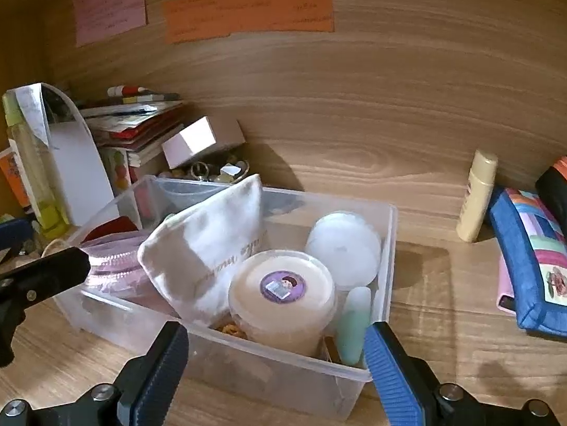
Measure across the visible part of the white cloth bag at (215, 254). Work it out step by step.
True size: about 8.8 cm
Edges: (159, 292), (263, 223)
Size in pixels = sqrt((263 - 159)^2 + (292 - 223)^2) = 125 px
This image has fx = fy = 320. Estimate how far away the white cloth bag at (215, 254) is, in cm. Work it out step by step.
Distance from the camera = focal length * true size / size in pixels = 320 * 8.8 / 125 = 22.5 cm
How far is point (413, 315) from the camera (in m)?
0.255
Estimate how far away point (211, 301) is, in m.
0.220
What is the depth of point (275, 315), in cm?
18.4
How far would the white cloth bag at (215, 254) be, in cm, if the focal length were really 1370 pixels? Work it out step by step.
Distance from the camera = focal length * true size / size in pixels = 1370 * 8.8 / 125 = 96.4 cm
